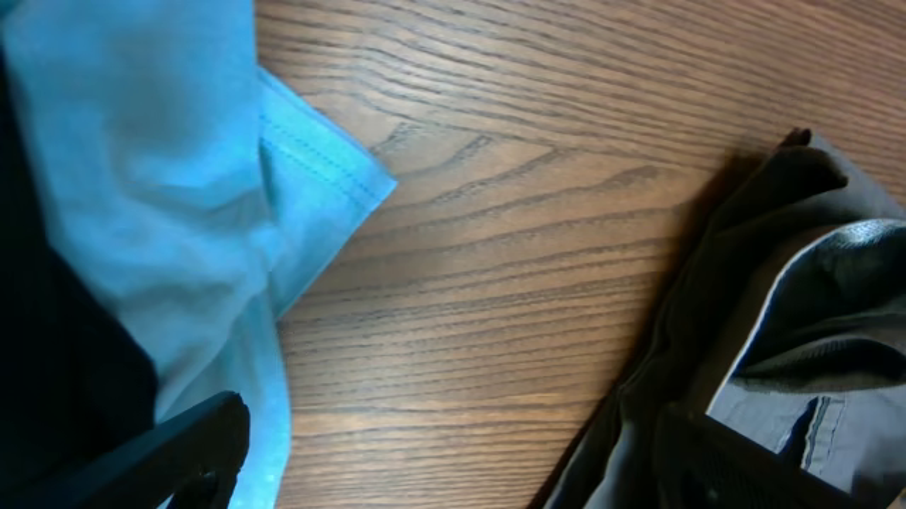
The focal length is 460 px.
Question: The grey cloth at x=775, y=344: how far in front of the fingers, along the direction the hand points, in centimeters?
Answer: about 12.1 centimeters

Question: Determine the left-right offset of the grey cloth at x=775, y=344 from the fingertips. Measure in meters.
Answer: right: 0.166 meters

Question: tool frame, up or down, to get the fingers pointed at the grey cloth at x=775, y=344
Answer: down

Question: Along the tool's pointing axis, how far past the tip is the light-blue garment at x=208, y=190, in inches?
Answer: about 2.4 inches

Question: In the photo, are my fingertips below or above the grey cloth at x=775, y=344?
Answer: below

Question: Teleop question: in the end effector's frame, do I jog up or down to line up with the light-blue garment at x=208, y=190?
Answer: up

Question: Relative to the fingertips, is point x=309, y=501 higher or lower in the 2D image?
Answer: lower

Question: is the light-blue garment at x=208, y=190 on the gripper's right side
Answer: no

